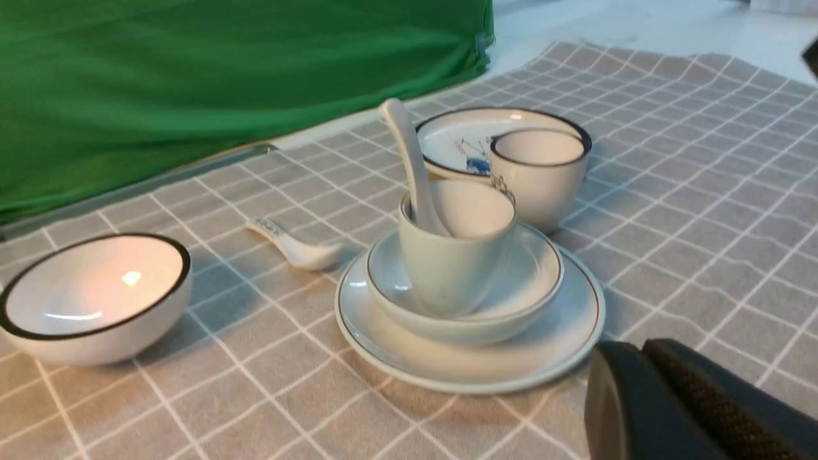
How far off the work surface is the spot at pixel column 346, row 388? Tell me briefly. It's 0.0 cm up.
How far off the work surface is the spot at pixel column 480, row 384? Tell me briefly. Its height is 2.0 cm.
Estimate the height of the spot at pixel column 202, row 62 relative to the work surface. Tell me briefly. Its height is 9.9 cm.
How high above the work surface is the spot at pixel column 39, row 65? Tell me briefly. Its height is 12.8 cm.
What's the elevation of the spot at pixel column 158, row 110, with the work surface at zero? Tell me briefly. It's 6.3 cm up.
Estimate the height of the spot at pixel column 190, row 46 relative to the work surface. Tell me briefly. It's 11.6 cm up.
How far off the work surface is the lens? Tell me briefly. The camera is at 26.8 cm.
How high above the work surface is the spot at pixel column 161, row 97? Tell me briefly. It's 7.4 cm up.
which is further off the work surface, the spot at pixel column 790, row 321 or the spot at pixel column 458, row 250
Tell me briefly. The spot at pixel column 458, row 250 is higher.
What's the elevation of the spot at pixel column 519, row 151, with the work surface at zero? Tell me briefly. It's 6.2 cm up.
